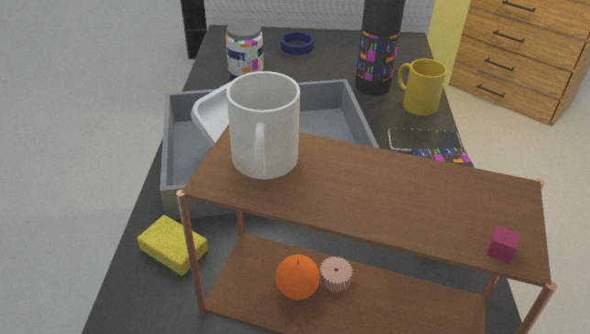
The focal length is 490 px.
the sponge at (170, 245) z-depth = 31 inches
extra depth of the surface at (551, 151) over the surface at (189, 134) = 48 inches
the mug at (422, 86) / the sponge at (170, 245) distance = 25 inches
